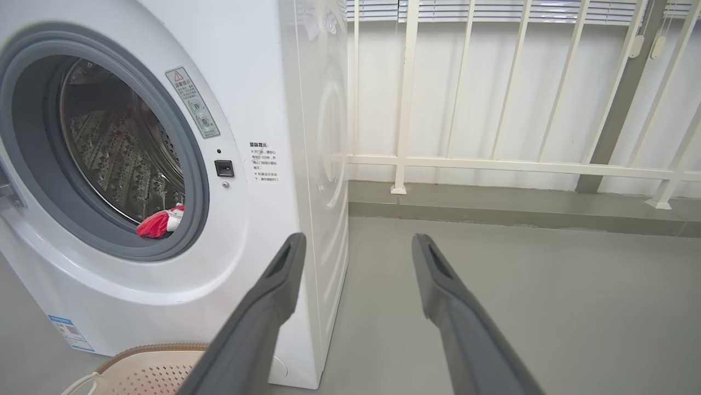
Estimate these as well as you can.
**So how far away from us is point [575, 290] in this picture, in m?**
0.806 m

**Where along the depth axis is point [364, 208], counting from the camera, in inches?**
48.8 in

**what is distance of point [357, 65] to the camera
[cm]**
119.6 cm

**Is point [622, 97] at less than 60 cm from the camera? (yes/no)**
no

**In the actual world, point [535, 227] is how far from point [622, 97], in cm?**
64.1 cm

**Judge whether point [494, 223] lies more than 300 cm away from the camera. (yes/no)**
no

